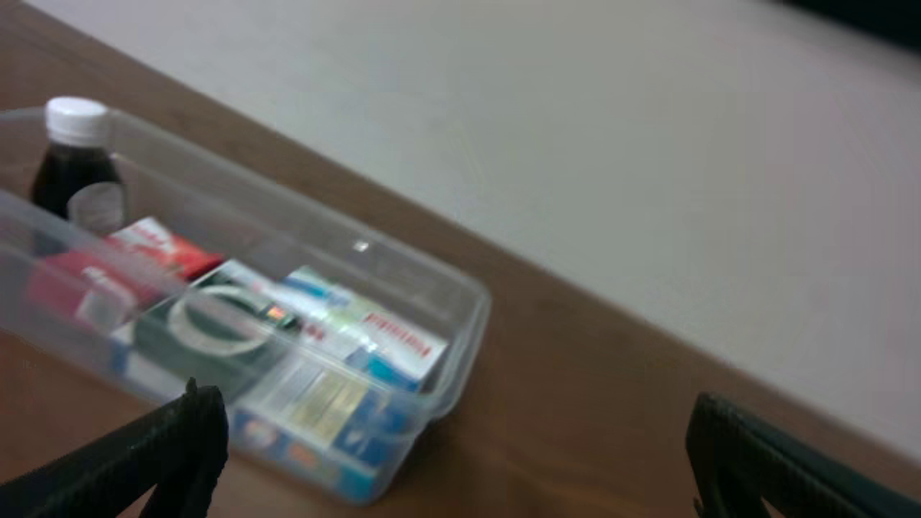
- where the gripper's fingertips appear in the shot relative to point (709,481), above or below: above
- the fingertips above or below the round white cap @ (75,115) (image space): below
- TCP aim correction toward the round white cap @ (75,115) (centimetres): 23.4 left, 3.2 up
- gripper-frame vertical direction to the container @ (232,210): down
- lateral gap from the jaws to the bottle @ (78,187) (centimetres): 24.5 left
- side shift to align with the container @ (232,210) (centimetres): 17.0 left
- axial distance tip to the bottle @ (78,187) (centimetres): 21.5
